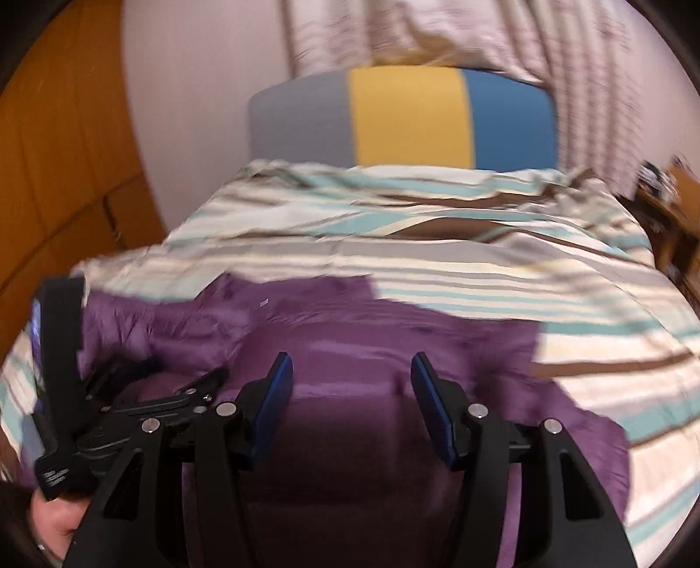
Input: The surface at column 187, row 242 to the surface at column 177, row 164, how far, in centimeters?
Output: Roughly 118.5 centimeters in a straight line.
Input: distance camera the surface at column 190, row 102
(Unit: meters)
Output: The camera is 0.937 meters from the surface at column 190, row 102.
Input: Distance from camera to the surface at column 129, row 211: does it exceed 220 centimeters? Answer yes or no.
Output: No.
